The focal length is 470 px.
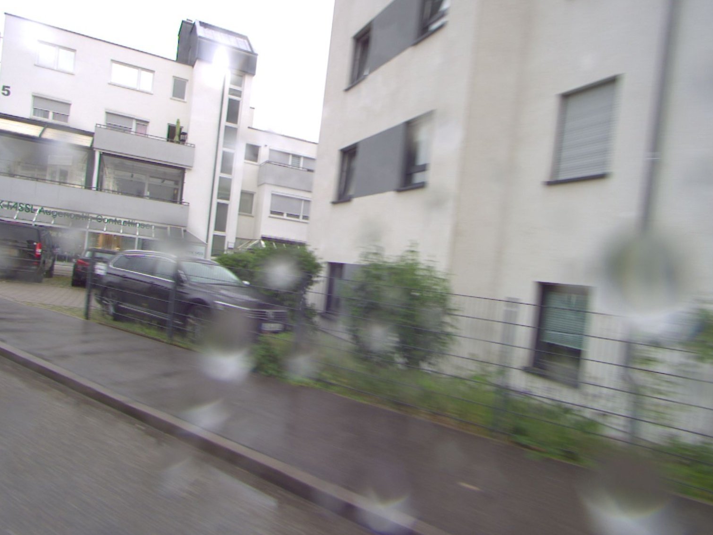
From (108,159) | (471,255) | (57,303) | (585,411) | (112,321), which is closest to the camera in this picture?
(585,411)

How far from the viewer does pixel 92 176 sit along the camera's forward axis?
2506 centimetres

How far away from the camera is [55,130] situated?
83.8ft

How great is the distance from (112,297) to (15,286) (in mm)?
8144

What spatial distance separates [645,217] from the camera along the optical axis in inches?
240

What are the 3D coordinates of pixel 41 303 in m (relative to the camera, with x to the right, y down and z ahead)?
(-7.33, 0.81, 10.33)

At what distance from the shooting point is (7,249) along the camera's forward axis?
14.6m

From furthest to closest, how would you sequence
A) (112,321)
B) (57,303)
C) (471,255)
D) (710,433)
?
(57,303)
(112,321)
(471,255)
(710,433)

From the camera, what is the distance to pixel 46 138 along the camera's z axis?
24.1 m

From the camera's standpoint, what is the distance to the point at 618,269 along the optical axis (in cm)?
648

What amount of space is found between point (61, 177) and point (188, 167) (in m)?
6.78

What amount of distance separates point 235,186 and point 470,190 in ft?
76.8

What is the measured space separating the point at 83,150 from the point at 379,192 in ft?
71.5

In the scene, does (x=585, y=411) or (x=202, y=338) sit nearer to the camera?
(x=585, y=411)

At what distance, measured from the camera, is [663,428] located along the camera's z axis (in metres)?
5.76

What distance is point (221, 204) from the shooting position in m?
28.9

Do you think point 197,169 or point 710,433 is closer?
point 710,433

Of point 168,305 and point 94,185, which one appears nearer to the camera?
point 168,305

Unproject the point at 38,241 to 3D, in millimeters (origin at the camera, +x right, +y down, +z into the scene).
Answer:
(-10841, -867, 15138)

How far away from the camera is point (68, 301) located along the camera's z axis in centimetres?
1213

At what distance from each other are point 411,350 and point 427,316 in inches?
18.8

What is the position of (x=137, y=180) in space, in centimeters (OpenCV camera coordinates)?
(-1362, -518, 2826)

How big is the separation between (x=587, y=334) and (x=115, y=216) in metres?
25.4
